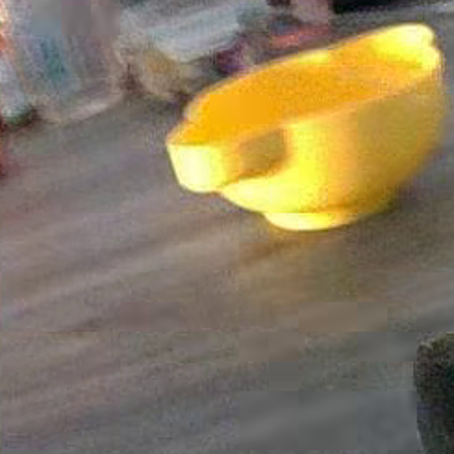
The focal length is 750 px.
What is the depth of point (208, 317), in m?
0.278
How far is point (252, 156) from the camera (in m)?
0.268
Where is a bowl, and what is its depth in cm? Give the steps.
Location: (323, 130)
Opposite edges: (176, 180), (447, 102)
Apparent size = sqrt((447 - 176)^2 + (180 - 102)^2) = 282 px
Real size ≈ 10.2 cm
Depth = focal length * real size / apparent size = 750 * 10.2 / 282 = 27.1 cm
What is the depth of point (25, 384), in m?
0.272
